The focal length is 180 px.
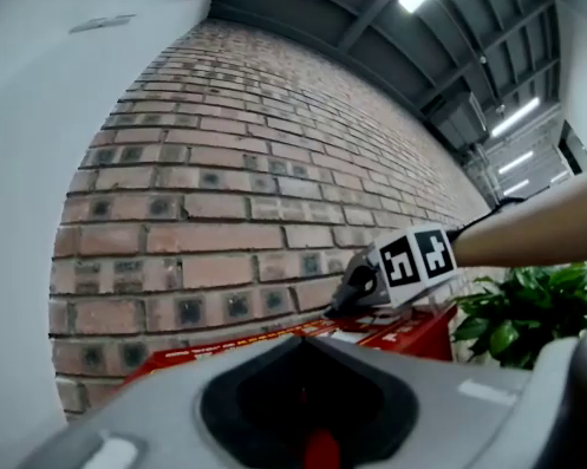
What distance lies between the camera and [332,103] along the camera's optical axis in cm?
73.8

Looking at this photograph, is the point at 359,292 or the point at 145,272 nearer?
the point at 145,272

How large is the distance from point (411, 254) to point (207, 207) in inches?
12.38

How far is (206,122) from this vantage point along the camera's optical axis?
1.231 feet

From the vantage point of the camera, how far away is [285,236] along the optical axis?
34.6cm

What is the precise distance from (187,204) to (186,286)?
0.14 meters

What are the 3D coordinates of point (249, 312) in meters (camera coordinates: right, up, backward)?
(-0.070, -0.124, -0.263)

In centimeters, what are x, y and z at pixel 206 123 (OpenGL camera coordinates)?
(-20.9, 27.1, -37.4)

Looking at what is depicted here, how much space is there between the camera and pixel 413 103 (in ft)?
6.25

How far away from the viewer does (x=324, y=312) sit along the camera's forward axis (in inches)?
12.07

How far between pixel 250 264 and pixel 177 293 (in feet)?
0.41

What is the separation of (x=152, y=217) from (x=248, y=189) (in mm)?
183

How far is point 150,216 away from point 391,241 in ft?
1.17

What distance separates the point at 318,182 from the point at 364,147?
15.29 inches

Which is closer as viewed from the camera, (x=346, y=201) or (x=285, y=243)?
(x=285, y=243)

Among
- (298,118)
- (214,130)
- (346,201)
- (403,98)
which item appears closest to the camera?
(214,130)

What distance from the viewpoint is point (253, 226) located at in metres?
0.33

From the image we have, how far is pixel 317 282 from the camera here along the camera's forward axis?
337 mm

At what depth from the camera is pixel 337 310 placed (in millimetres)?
277

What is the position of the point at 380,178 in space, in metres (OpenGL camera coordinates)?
(0.327, 0.213, -0.624)

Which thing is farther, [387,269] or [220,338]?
[220,338]

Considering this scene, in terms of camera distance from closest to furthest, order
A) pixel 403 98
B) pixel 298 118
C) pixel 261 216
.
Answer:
pixel 261 216 < pixel 298 118 < pixel 403 98

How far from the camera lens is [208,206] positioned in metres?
0.30
